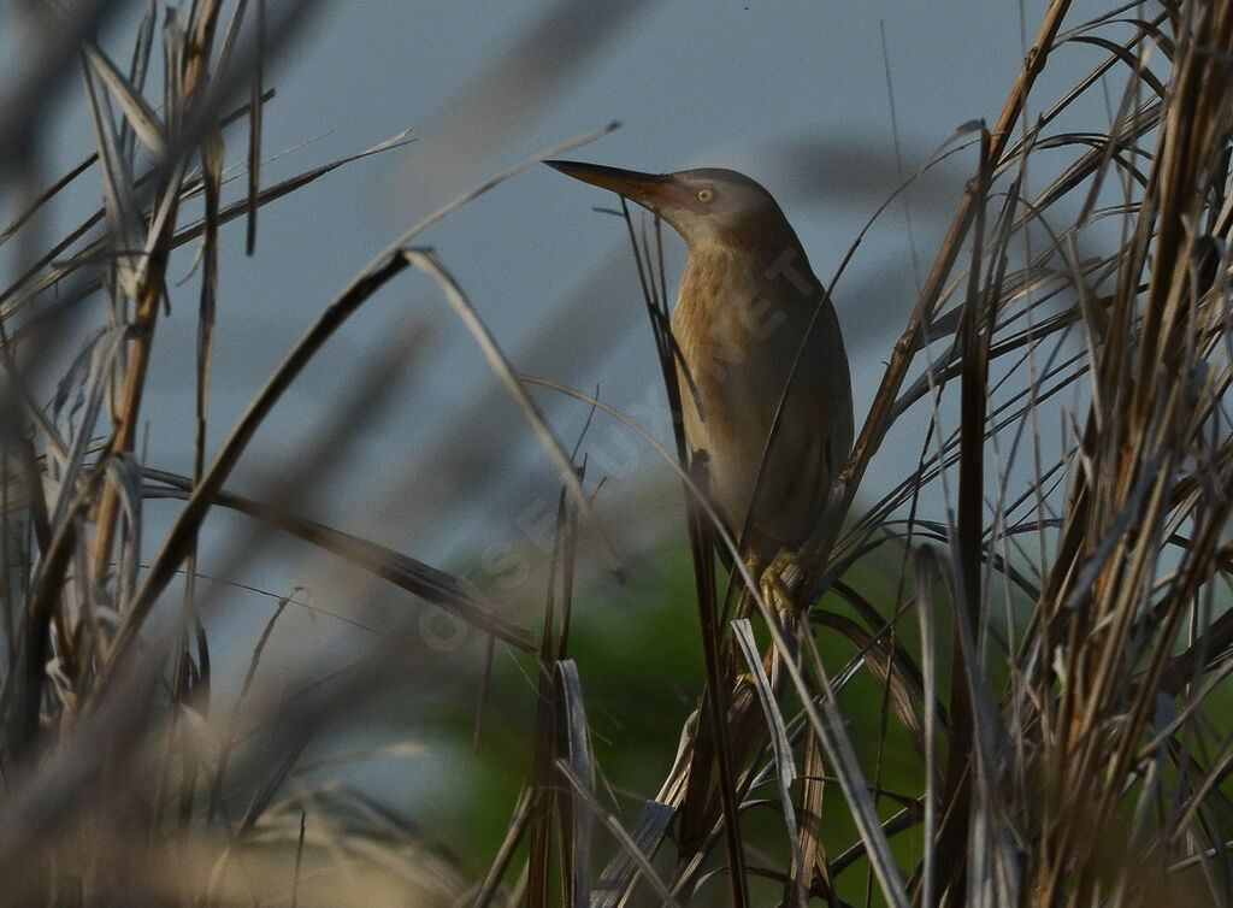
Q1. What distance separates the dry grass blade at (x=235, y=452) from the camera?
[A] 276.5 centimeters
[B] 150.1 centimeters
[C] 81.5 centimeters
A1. [C]

